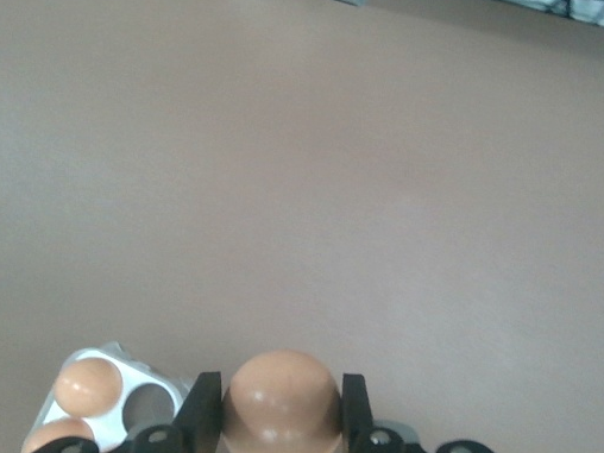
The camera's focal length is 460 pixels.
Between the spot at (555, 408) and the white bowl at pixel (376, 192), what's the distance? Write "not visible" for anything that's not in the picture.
not visible
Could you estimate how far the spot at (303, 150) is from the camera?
405 millimeters.
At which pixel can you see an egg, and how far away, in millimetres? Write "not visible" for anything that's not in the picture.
(282, 413), 146 millimeters
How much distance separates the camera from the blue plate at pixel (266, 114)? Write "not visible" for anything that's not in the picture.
not visible
